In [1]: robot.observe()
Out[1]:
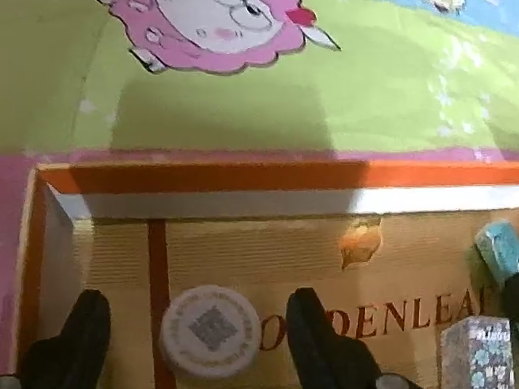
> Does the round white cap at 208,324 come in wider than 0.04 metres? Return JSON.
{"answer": false}
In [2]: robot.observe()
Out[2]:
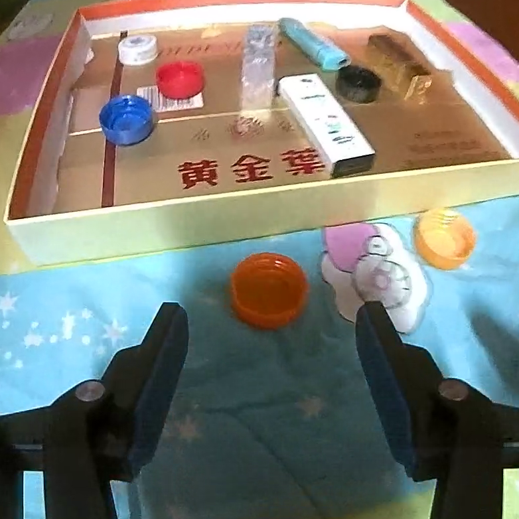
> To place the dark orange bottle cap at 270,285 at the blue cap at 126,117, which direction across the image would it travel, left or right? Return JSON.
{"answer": "left"}
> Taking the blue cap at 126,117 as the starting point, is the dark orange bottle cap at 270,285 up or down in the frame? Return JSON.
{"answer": "down"}
